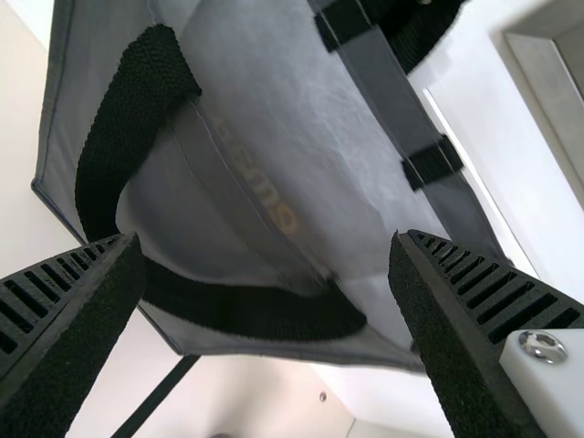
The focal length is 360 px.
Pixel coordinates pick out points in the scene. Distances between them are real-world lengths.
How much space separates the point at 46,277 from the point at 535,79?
0.439 meters

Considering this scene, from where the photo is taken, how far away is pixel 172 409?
1.523ft

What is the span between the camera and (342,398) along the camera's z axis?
623 millimetres

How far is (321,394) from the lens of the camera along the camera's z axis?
61.4 centimetres

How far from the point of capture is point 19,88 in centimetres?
45.1

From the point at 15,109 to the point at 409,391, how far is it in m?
0.633

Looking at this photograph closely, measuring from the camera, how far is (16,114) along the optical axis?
44.1 cm

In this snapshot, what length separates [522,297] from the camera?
0.251 ft

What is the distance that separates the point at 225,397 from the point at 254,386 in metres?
0.048

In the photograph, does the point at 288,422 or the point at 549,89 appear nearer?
the point at 549,89

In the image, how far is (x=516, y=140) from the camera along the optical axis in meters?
0.402

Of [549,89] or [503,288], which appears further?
[549,89]

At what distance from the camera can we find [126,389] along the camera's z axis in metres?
0.437

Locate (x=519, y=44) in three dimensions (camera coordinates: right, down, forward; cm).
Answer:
(22.3, -17.1, 34.9)

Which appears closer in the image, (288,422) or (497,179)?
(497,179)

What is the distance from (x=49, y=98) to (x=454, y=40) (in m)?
0.381

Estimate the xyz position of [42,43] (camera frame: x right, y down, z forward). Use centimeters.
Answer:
(-33.9, -23.7, 48.0)

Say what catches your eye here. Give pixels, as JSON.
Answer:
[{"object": "black strap", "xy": [246, 311]}, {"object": "bag", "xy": [301, 119]}]
